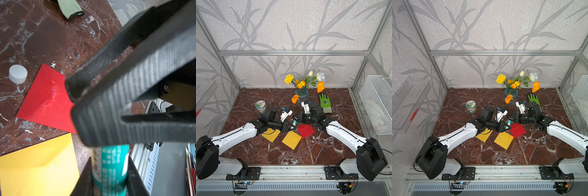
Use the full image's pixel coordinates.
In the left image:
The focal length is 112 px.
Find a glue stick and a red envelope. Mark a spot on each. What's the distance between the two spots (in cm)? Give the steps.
Glue stick: pixel (110, 165), depth ~ 5.8 cm
Red envelope: pixel (48, 103), depth ~ 21.6 cm
Difference in the image plane ~ 12.2 cm
Depth difference = 21.6 - 5.8 = 15.8 cm
Total distance = sqrt(difference in the image plane**2 + depth difference**2) = sqrt(12.2**2 + 15.8**2) = 20.0 cm
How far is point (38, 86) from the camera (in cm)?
21.3
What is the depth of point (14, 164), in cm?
16.5
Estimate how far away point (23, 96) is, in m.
0.197
